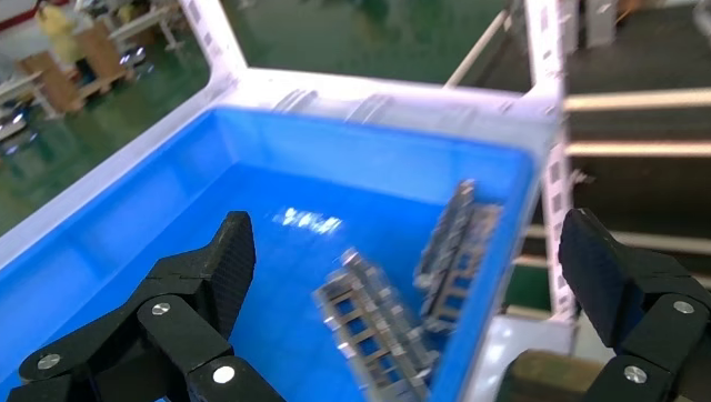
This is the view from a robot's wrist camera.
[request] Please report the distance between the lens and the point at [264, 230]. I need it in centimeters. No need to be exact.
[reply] 48
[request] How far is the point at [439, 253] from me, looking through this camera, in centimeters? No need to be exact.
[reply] 38
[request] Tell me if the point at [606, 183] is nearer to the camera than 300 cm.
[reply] Yes
